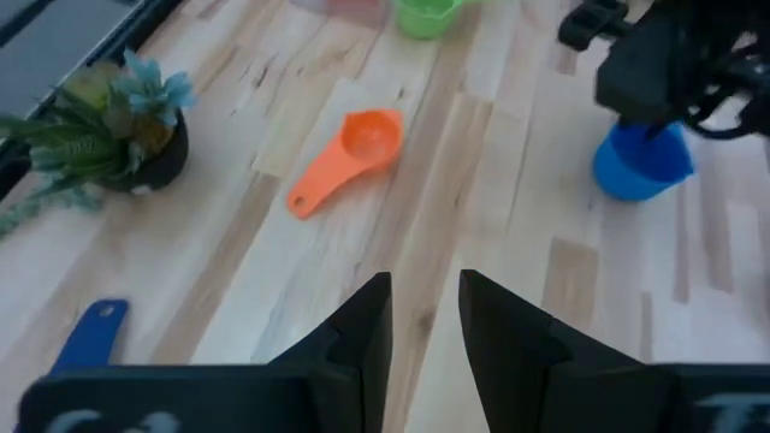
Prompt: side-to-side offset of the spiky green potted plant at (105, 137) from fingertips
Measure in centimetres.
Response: left 21.7 centimeters

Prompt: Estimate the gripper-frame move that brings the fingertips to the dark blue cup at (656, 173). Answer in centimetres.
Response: right 26.0 centimeters, down 3.3 centimeters, forward 28.9 centimeters

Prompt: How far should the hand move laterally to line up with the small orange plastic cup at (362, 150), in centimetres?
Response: left 3.8 centimeters

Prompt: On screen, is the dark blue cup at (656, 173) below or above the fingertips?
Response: above

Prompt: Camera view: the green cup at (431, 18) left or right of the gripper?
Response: right

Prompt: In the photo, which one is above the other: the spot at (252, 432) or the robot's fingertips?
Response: the robot's fingertips

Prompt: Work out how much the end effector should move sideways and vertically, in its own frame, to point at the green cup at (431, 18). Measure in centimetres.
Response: right 3.8 centimeters, up 12.3 centimeters

